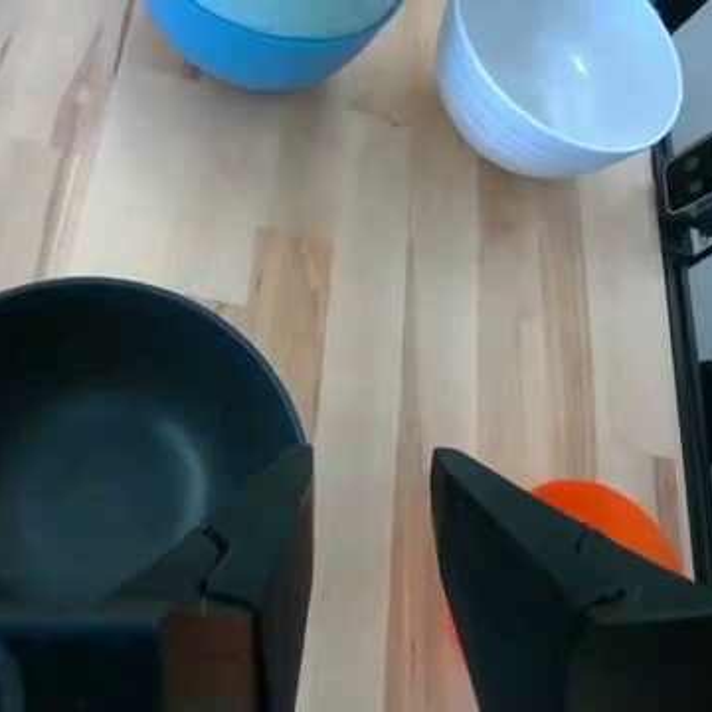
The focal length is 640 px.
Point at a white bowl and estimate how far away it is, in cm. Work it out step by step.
Position in the image: (558, 68)
Opposite edges: (440, 89), (681, 89)
Size in the image = 681 - 440 = 241 px
Physical size ~ 14.5 cm
Depth = focal length * physical size / size in the image = 640 * 14.5 / 241 = 38.5 cm
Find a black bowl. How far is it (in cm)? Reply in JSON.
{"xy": [80, 414], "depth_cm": 26.2}
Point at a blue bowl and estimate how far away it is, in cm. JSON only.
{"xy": [256, 60], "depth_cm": 31.0}
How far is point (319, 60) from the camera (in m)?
0.316
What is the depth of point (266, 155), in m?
0.357
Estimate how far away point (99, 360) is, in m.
0.254
